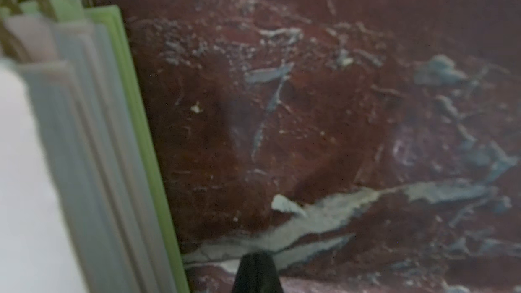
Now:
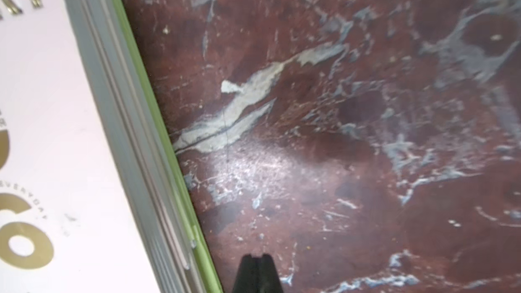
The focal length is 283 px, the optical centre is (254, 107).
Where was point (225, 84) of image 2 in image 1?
[280, 200]
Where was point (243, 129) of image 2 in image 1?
[294, 259]
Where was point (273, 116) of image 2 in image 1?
[344, 254]
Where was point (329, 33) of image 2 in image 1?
[471, 166]
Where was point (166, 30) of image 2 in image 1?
[197, 108]
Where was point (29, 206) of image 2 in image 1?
out of view
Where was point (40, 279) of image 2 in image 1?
out of view
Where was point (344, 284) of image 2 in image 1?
out of view
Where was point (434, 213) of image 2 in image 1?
out of view
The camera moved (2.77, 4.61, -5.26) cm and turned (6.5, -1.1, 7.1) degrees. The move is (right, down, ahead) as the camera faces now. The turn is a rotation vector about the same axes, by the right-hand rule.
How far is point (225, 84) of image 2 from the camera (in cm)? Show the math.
In image 1: (280, 200)
Lens distortion: small, but non-square pixels can throw off triangulation
Estimated depth ≈ 13.8 cm
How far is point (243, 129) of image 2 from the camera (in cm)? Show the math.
In image 1: (294, 259)
Lens distortion: small, but non-square pixels can throw off triangulation
Estimated depth ≈ 14.2 cm
